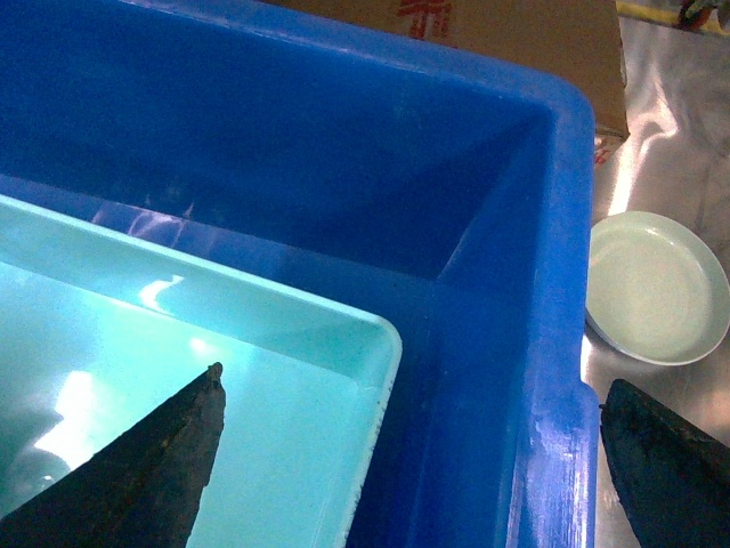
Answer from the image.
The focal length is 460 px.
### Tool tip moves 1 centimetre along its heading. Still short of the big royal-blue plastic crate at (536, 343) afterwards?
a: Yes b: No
a: Yes

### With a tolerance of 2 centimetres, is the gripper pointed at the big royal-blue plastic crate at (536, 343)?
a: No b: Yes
a: No

